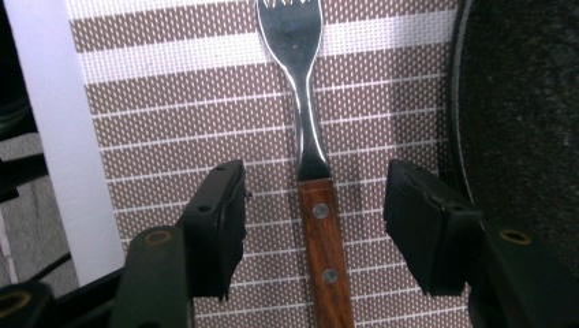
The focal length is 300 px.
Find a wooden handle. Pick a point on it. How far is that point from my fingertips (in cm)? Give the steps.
Where the fingertips would meet: at (312, 181), depth ≈ 11.2 cm
Wooden handle: at (324, 249), depth ≈ 11.3 cm
Forward = object depth − fingertip depth = 11.3 − 11.2 = 0.1 cm
Right of the fingertips ≈ 0.5 cm
Down from the fingertips ≈ 2.6 cm
Distance = √(forward² + right² + down²) = √(0.1² + 0.5² + 2.6²) = 2.6 cm
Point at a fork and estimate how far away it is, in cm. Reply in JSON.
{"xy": [290, 23], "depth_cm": 10.6}
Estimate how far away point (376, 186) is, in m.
0.120
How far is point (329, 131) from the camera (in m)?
0.116
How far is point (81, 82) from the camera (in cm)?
11.0
